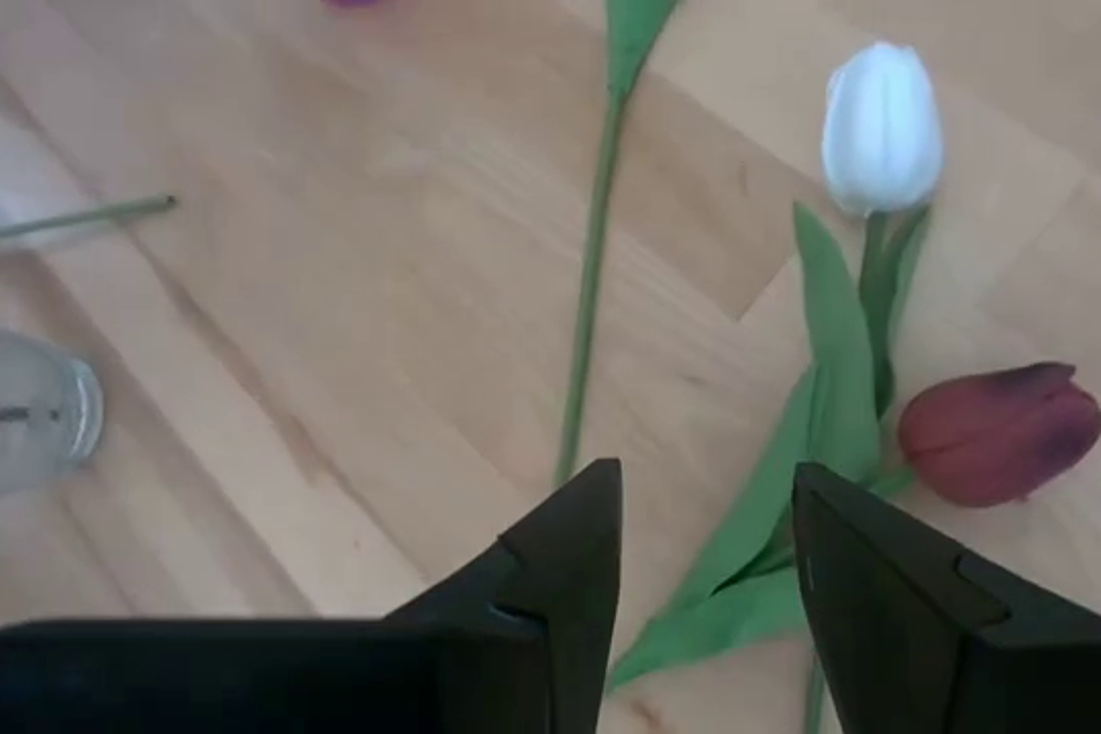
**Does the dark red tulip @ (x=1002, y=429) have a width below 3 inches? Return a boolean.**
true

**Where is the white tulip @ (x=883, y=149) vertically in the frame compared to the dark red tulip @ (x=1002, y=429), up or down?**
up

**Is the white tulip @ (x=883, y=149) over 2 inches across? Return a boolean.**
false

